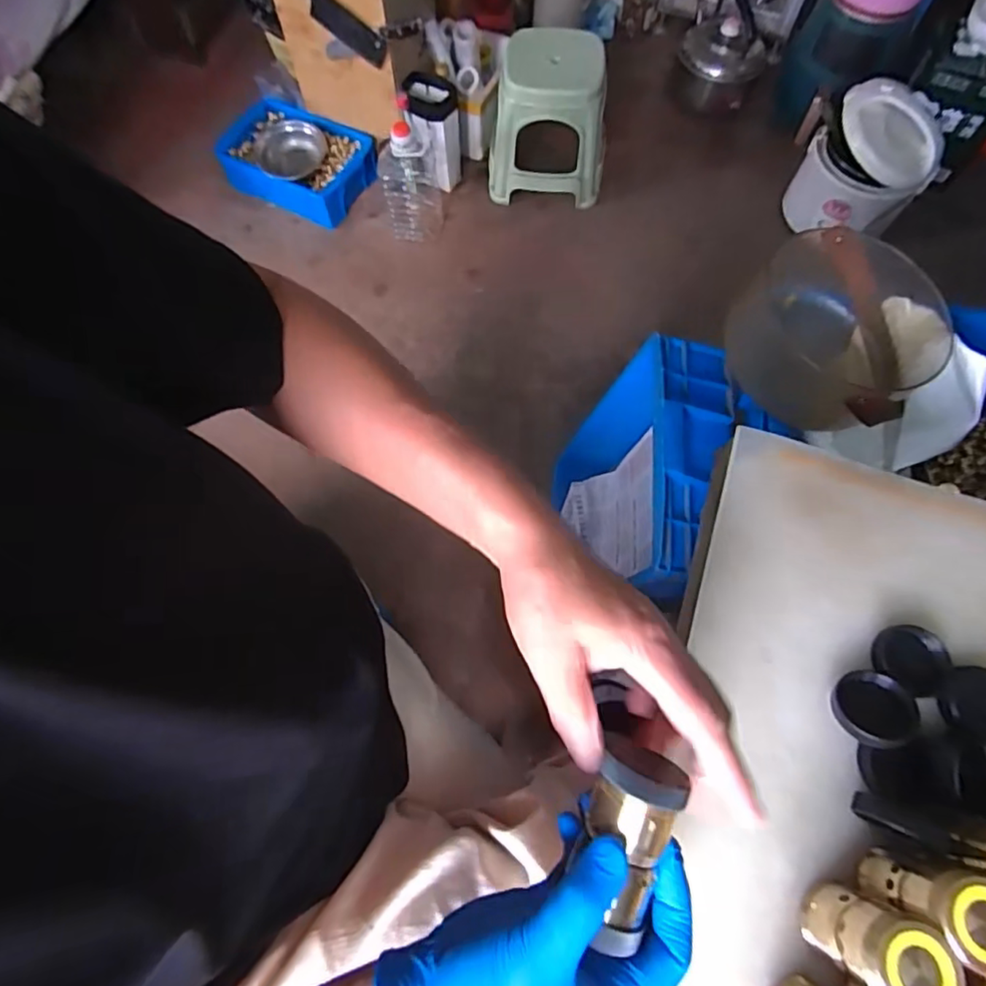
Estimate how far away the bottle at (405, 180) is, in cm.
145.2
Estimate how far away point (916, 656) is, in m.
0.363
